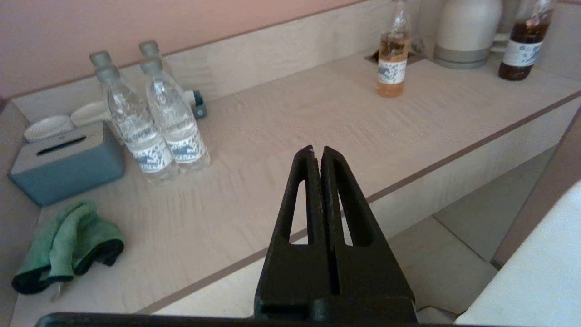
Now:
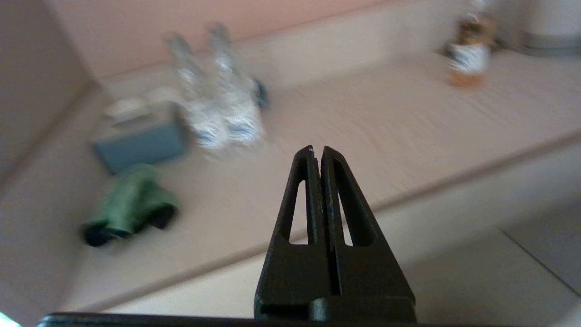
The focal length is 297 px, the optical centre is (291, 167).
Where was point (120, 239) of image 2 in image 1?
[60, 283]
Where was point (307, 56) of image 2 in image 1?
[245, 65]
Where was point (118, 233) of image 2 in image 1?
[59, 278]
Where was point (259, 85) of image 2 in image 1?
[196, 96]
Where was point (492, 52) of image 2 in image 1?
[410, 63]
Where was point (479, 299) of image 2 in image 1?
[411, 275]
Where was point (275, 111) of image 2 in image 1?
[216, 123]
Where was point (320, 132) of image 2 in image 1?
[263, 145]
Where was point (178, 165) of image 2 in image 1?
[117, 190]
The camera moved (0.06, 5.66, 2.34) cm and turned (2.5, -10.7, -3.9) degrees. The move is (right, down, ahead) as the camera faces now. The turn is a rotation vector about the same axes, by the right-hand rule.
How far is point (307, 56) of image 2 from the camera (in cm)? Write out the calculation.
Same point in image 1: (245, 65)
Lens distortion: small
Without the rotation = (245, 65) rotated by (-2.5, 10.7, 3.9) degrees = (307, 79)
Parallax in y = 79 - 56 = 23 px
Pixels from centre = 79 - 167 = -88 px
Depth = (focal length · move down - pixels from centre · move ahead) / parallax = (297 · 5.66 - (-88) · 2.34) / 23 = (1681.02 - (-205.92)) / 23 = 1886.94 / 23 = 82.0 cm
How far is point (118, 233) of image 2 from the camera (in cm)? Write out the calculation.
Same point in image 1: (59, 278)
Lens distortion: small
Without the rotation = (59, 278) rotated by (-2.5, 10.7, 3.9) degrees = (129, 266)
Parallax in y = 266 - 233 = 33 px
Pixels from centre = 266 - 167 = 99 px
Depth = (focal length · move down - pixels from centre · move ahead) / parallax = (297 · 5.66 - 99 · 2.34) / 33 = (1681.02 - 231.66) / 33 = 1449.36 / 33 = 43.9 cm
